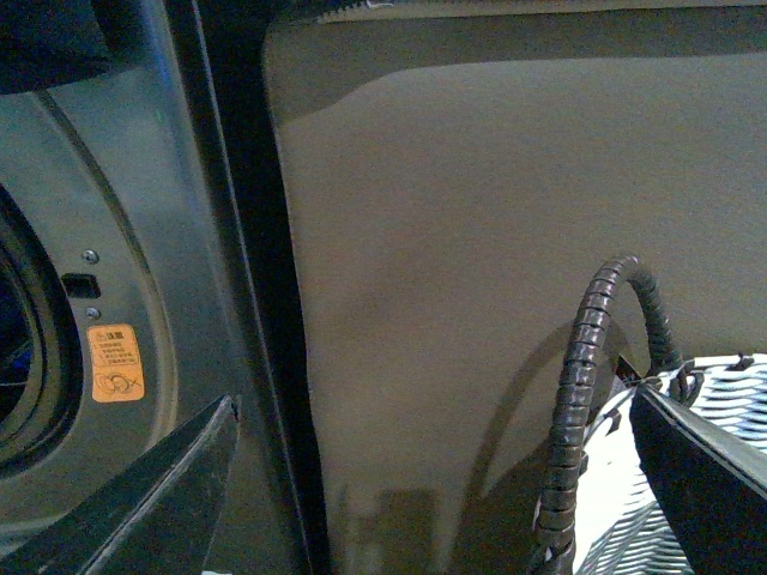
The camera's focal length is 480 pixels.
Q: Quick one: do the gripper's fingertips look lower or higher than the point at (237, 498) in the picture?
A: higher
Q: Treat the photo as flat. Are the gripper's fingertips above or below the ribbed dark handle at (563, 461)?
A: above
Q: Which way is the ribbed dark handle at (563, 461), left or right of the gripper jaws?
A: right
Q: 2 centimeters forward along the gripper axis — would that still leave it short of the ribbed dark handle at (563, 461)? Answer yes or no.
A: yes
